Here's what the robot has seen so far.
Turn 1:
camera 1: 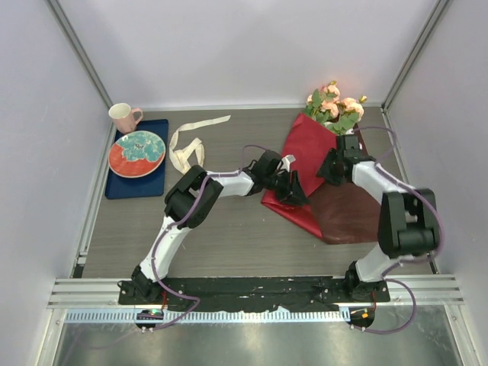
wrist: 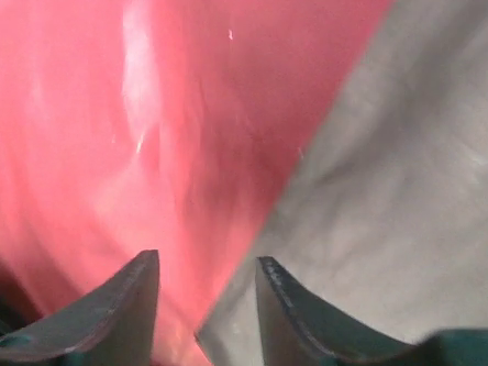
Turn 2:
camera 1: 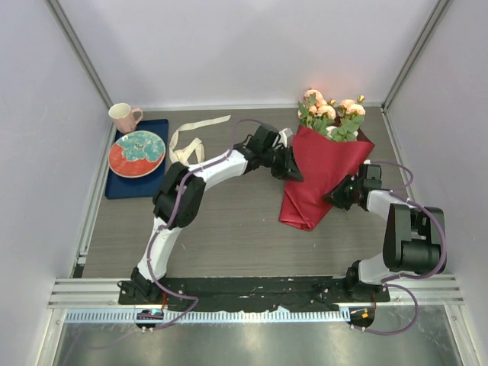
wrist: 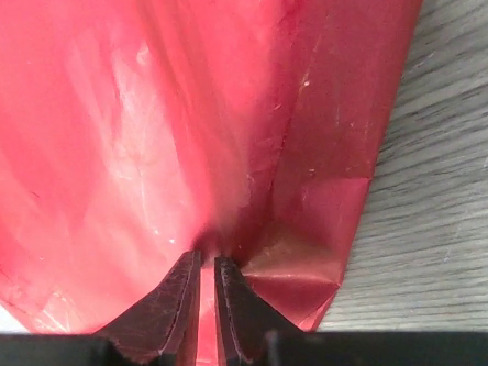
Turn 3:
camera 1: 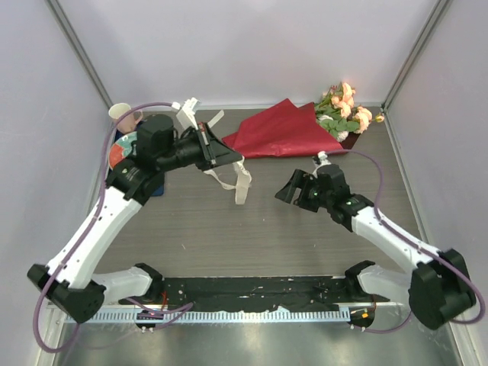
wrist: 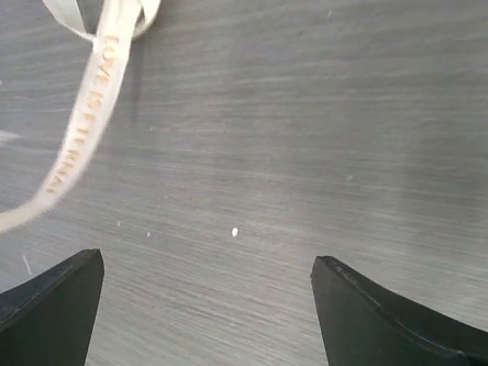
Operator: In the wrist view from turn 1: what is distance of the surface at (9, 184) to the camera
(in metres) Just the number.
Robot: 0.216
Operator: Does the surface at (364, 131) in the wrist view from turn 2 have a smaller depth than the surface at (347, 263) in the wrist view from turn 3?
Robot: Yes.
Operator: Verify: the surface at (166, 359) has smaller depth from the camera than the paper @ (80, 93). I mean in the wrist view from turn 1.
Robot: No.
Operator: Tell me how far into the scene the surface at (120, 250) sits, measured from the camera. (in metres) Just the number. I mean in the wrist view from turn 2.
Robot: 0.180
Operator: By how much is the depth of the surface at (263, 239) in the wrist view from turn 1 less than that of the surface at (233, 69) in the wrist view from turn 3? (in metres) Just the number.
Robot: 0.065
